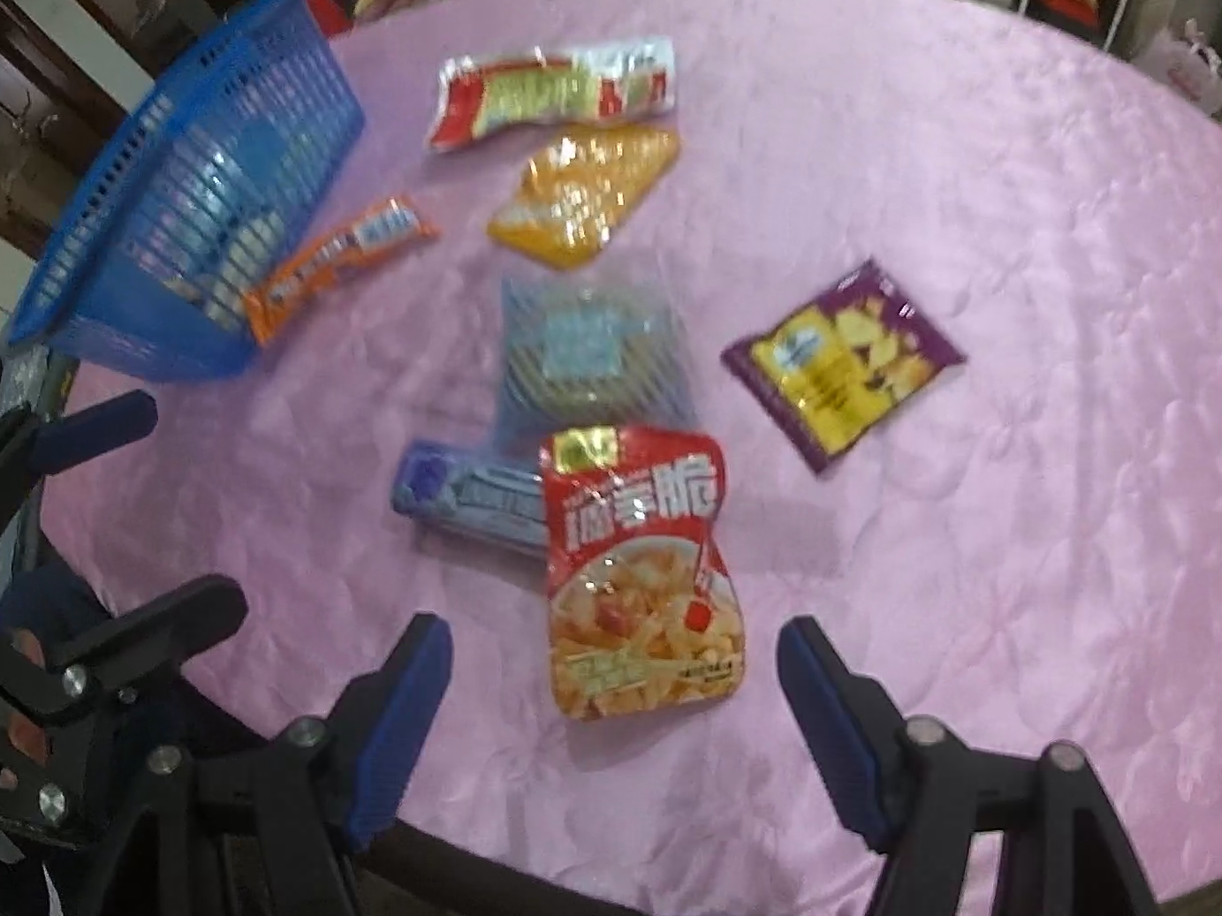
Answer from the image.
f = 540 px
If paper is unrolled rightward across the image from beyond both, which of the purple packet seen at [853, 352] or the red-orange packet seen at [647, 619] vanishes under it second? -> the purple packet
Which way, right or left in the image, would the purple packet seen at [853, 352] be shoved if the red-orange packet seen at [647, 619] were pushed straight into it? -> right
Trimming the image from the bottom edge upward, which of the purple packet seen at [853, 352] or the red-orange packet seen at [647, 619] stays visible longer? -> the purple packet
